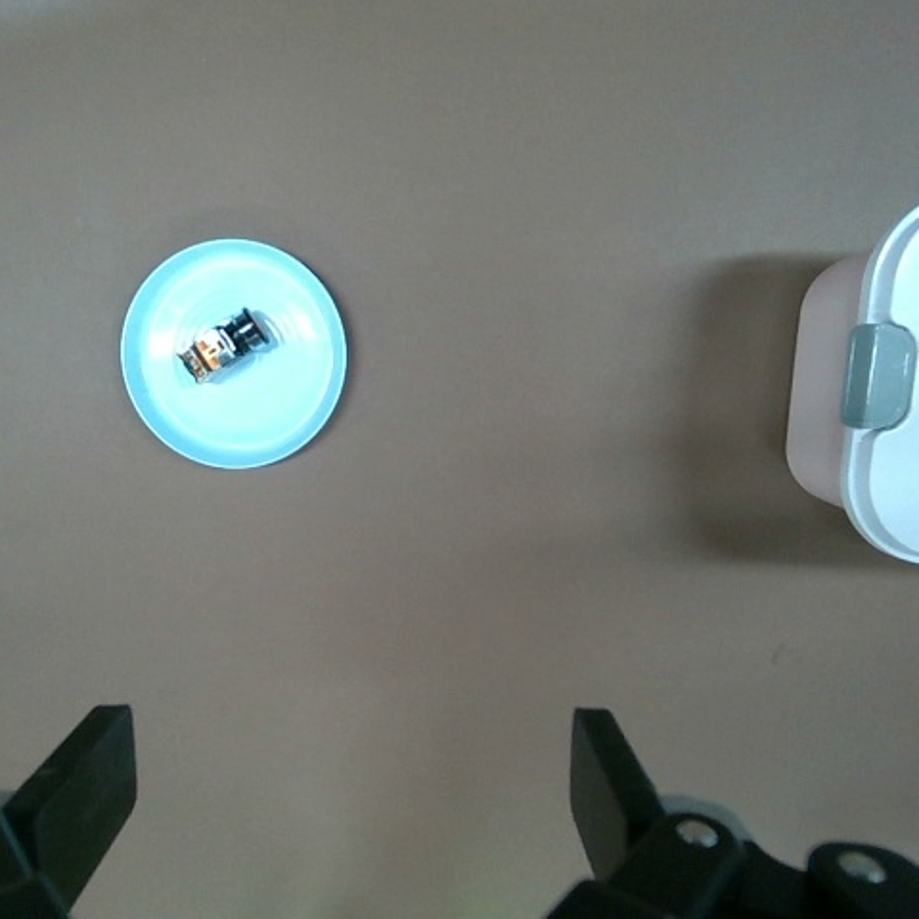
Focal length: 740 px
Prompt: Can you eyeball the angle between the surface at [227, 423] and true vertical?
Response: About 88 deg

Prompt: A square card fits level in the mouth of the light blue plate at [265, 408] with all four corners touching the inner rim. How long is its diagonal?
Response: About 16.6 cm

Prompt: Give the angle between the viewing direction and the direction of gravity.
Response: About 8 deg

